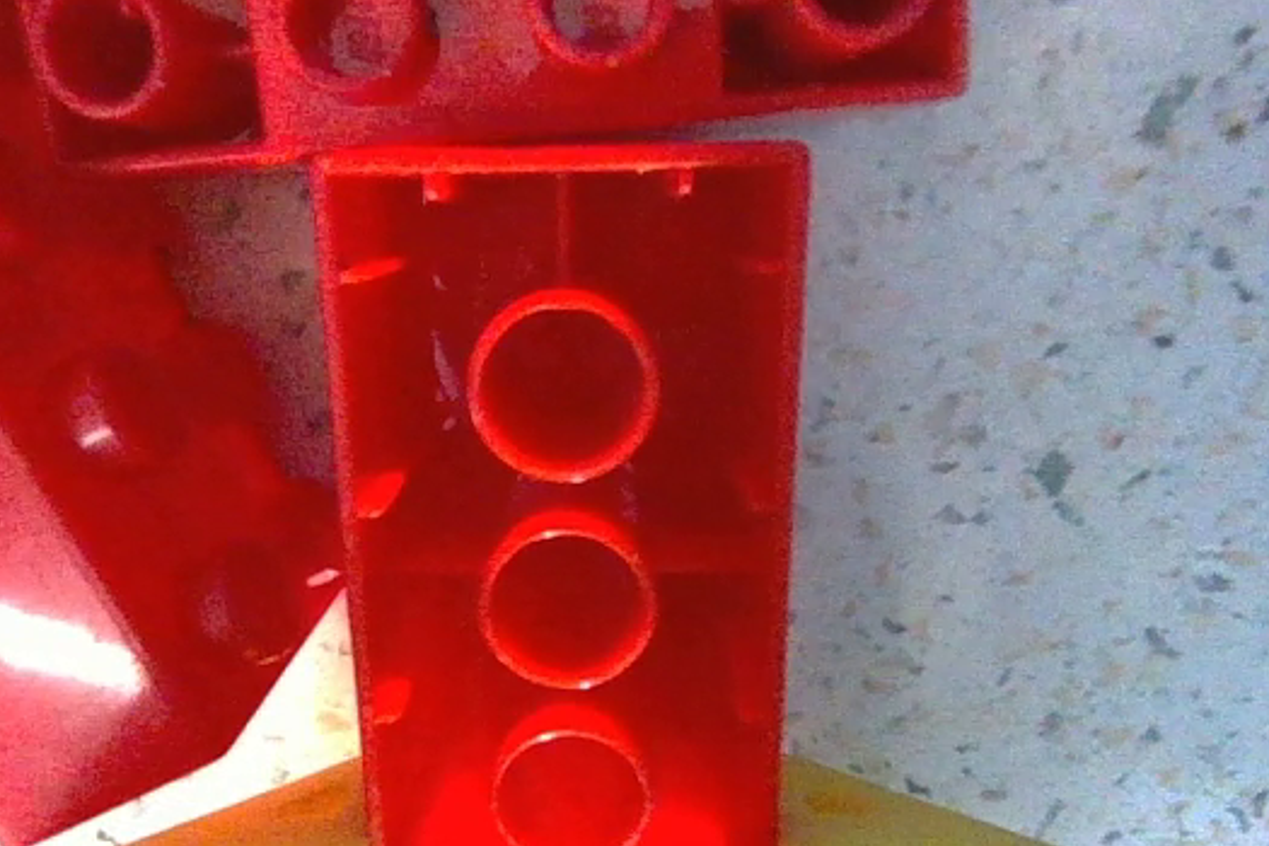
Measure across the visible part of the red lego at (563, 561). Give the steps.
True span ≈ 3.0 cm
Edge pixels: (349, 561), (786, 561)
Apparent span = 786 − 349 = 437 px
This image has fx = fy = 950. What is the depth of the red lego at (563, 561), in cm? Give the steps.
Depth = focal length × true span / apparent span = 950 × 3.0 / 437 = 6.5 cm
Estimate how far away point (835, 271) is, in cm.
8.3
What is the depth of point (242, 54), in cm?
6.7
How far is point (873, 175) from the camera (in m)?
0.081
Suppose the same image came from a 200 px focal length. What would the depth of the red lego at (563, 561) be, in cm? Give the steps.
Depth = focal length × true span / apparent span = 200 × 3.0 / 437 = 1.4 cm
